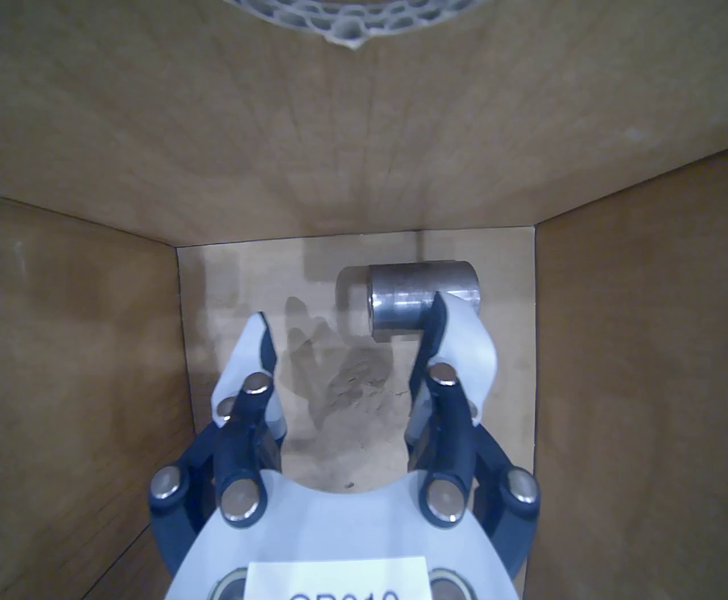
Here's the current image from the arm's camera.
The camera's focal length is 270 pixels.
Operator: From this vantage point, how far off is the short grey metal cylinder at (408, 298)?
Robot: Its depth is about 13.1 centimetres.
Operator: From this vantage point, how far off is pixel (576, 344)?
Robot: Its depth is about 13.1 centimetres.
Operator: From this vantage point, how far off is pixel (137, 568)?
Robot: Its depth is about 11.8 centimetres.
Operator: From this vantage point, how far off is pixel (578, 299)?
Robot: Its depth is about 12.8 centimetres.
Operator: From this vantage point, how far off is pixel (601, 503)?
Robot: Its depth is about 11.5 centimetres.
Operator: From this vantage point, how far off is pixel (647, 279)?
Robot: Its depth is about 9.4 centimetres.
